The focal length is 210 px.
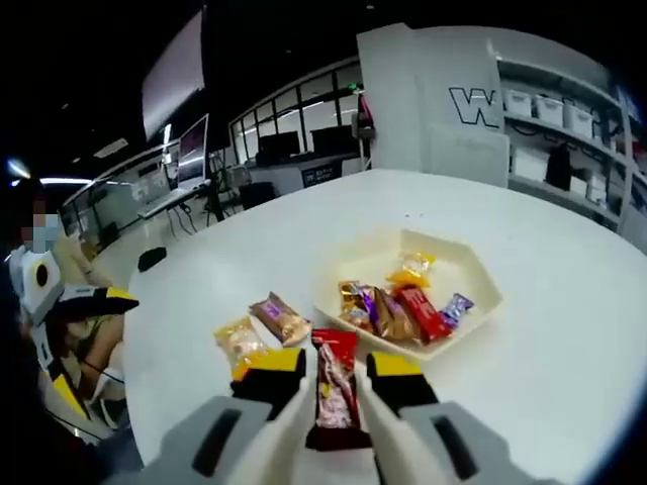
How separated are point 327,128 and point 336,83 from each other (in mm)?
907

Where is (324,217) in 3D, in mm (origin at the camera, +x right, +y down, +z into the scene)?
(-23, -84, 499)

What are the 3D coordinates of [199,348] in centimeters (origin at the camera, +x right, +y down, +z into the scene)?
(-15.8, 11.2, 19.4)

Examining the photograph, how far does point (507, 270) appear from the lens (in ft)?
0.808

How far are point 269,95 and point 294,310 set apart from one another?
4.865 metres

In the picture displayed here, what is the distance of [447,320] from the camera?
180 millimetres

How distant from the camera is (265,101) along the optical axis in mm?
3672

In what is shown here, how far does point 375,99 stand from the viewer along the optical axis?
202.5cm

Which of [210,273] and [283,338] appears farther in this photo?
[210,273]

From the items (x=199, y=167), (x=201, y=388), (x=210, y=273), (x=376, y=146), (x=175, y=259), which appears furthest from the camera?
(x=376, y=146)

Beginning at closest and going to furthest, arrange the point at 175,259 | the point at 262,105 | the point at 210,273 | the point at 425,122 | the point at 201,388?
the point at 201,388, the point at 210,273, the point at 175,259, the point at 425,122, the point at 262,105

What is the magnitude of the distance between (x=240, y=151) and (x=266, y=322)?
587.1 cm

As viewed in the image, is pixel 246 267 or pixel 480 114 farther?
pixel 480 114

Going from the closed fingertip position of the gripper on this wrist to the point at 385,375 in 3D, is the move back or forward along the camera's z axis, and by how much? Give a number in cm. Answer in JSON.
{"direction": "back", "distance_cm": 4.8}

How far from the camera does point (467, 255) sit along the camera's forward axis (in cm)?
25.0

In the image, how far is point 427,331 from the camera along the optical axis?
0.169 m

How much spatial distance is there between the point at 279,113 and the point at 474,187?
4.535m

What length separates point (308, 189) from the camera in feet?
2.604

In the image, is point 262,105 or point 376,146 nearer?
point 376,146

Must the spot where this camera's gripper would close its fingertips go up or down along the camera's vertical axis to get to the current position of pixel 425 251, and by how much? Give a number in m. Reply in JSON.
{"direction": "up", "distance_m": 0.058}

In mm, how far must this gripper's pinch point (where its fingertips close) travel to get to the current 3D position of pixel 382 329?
53

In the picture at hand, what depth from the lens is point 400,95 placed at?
6.038 feet

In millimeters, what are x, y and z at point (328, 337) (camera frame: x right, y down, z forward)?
(-4, 57, 135)

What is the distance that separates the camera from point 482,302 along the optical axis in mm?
187

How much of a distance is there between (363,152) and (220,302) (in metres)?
2.635

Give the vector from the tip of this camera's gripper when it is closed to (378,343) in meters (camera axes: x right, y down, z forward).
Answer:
(0.025, 0.018, 0.031)

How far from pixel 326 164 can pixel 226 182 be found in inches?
129.03
